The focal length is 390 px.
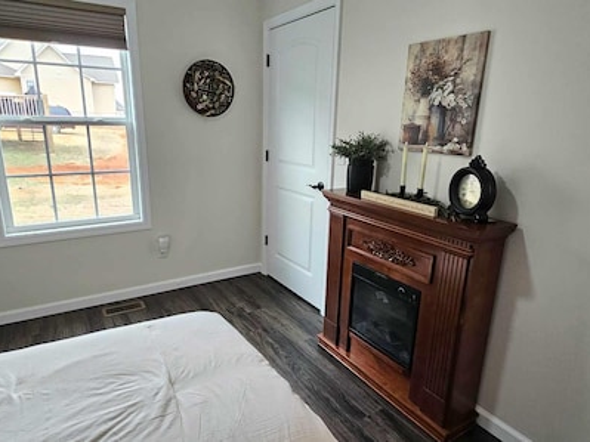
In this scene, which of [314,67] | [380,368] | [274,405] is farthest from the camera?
[314,67]

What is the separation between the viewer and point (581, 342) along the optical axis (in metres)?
1.50

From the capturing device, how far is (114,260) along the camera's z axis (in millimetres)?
2923

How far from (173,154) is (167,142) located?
0.10 m

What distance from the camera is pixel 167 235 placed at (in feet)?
10.2

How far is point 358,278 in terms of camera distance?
7.12 feet

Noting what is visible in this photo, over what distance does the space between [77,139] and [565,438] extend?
311cm

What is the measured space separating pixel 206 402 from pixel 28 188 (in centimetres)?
225

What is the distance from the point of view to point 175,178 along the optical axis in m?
3.02

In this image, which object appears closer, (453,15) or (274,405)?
(274,405)

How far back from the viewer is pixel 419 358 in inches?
72.8

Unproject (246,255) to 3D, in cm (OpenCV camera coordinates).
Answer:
(-45, 31, 353)

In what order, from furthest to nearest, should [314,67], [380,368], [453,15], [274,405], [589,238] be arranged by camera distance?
[314,67] → [380,368] → [453,15] → [589,238] → [274,405]

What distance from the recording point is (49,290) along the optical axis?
2.72 meters

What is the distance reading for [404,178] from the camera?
6.50ft

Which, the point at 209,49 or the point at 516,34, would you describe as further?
the point at 209,49

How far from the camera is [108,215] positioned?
113 inches

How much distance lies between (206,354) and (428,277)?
3.35 feet

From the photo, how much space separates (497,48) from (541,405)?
4.83 ft

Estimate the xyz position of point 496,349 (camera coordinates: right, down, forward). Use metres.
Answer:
(0.88, 0.57, 1.77)

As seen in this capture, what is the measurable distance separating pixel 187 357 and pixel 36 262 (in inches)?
78.6

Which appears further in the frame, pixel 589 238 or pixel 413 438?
pixel 413 438

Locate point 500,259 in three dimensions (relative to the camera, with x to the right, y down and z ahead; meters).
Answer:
(0.86, 0.16, 1.68)
